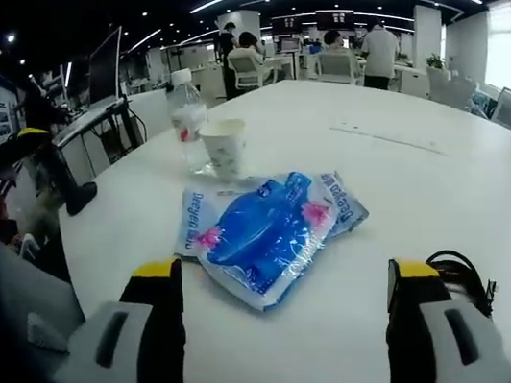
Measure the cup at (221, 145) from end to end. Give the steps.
Physical size ≈ 8.7 cm
Endpoints: (221, 121), (221, 178)
Apparent size = 178 − 121 = 57 px
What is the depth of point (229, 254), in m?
0.156
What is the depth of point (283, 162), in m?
0.351
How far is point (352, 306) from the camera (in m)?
0.147
